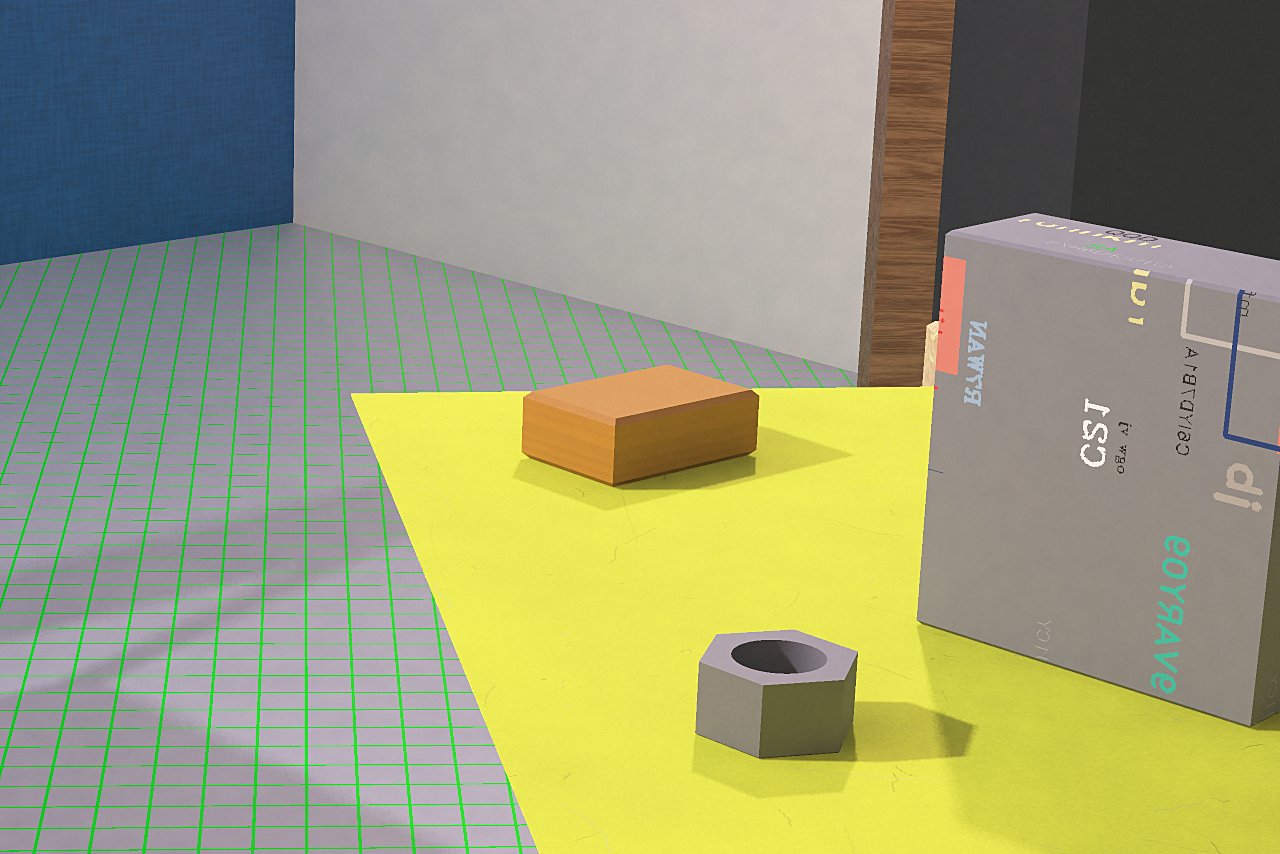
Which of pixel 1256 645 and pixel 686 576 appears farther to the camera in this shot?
pixel 686 576

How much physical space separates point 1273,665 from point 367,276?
3.933 metres

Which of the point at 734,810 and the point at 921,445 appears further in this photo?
the point at 921,445

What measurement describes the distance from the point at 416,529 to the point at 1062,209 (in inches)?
50.00

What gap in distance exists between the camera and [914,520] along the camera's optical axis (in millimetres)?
612

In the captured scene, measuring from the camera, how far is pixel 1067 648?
52.2cm

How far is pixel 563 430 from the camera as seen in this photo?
633mm

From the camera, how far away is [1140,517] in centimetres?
50.6

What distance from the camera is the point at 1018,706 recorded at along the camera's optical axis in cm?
50.5

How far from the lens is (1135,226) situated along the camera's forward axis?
1.796m

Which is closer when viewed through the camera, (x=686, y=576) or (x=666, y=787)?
(x=666, y=787)

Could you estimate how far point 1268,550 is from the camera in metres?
0.490

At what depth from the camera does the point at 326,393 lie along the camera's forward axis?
12.133ft

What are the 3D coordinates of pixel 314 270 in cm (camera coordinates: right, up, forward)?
(-51.8, 24.9, 440.9)

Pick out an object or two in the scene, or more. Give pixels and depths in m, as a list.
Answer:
- block (639, 424): 0.625 m

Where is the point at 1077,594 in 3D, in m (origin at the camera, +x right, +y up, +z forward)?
(0.082, -0.031, 0.519)

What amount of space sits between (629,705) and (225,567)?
253.8 centimetres
